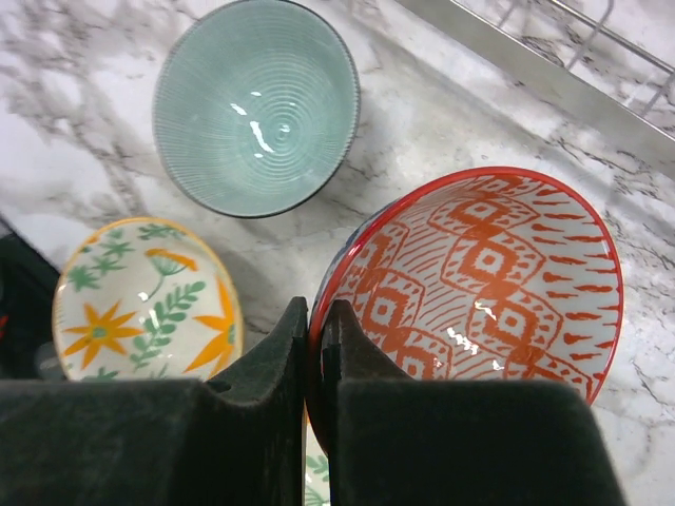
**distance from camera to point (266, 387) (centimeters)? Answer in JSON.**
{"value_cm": 7.3}

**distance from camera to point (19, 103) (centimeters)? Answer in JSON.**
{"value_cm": 31.4}

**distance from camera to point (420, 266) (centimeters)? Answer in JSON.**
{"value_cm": 15.6}

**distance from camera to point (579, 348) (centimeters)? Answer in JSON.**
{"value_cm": 15.8}

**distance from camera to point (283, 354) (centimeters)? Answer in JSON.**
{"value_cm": 9.2}

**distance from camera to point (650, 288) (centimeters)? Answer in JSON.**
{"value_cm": 22.8}

